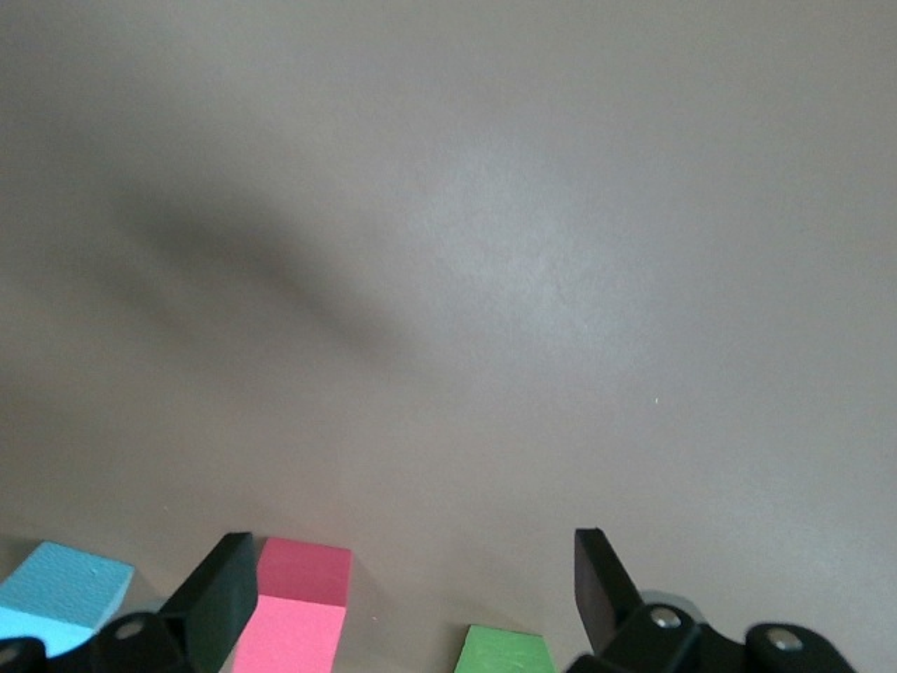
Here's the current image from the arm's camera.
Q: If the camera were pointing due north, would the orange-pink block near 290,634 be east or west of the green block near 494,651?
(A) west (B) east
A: A
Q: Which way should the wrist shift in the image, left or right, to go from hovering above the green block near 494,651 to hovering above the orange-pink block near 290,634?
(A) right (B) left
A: B
